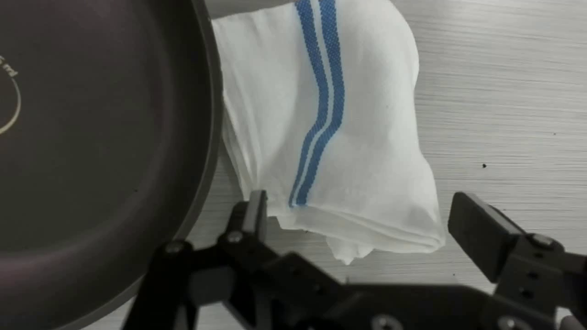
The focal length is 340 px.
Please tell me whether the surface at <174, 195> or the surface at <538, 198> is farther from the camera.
The more distant is the surface at <538, 198>.

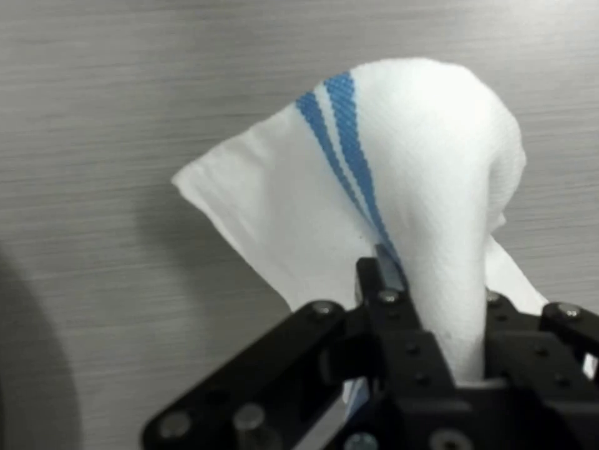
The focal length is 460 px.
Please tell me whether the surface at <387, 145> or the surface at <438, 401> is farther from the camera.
The more distant is the surface at <387, 145>.

